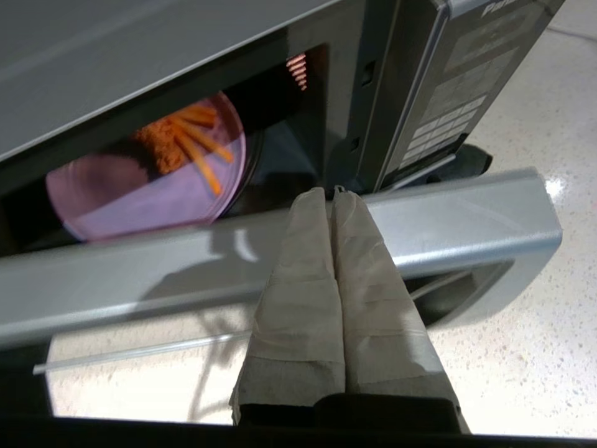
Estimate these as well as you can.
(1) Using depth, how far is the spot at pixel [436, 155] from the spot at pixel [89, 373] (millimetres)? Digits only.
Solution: 427
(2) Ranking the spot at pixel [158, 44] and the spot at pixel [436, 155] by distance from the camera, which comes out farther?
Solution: spot at pixel [436, 155]
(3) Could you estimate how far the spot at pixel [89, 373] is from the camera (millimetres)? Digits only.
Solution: 421
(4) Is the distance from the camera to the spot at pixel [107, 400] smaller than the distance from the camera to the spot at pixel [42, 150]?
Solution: Nope.
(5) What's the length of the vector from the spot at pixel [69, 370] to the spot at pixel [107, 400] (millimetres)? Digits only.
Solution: 53
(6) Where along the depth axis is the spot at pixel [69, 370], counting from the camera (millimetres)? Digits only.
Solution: 419
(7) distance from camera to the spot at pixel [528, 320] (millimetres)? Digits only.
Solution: 414
